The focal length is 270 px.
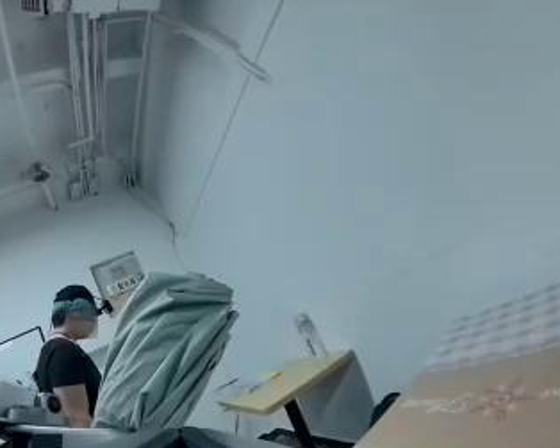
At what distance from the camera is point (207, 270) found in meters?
2.265

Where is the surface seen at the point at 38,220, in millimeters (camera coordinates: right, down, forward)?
(-2288, -175, 1968)

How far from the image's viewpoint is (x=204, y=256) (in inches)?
88.37

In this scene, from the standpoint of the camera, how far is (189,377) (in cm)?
14.1

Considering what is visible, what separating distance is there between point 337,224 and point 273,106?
634mm

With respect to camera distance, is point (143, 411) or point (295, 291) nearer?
point (143, 411)

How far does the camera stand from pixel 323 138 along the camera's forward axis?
4.034 ft

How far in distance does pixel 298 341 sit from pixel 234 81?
156.7cm

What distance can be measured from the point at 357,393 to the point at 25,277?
275.7 centimetres

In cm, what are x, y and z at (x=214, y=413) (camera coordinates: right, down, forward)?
(-47.0, 161.8, 191.5)

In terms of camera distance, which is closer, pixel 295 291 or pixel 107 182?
pixel 295 291

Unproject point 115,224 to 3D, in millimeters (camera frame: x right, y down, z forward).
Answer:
(-1596, -67, 2358)

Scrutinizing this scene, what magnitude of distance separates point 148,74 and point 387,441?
8.079 ft

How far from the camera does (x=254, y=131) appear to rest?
149.0cm

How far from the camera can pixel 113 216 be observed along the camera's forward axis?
2.390 m

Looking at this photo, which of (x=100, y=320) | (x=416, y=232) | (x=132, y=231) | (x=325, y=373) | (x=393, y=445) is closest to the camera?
(x=393, y=445)

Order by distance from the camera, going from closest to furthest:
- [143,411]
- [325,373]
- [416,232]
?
[143,411] < [416,232] < [325,373]

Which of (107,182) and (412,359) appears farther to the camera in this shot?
(107,182)

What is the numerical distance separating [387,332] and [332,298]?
0.318 meters

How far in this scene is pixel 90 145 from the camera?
80.05 inches

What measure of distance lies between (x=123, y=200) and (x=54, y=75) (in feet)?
4.577

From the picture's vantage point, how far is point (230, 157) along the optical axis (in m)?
1.675

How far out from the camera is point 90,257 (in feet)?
6.753
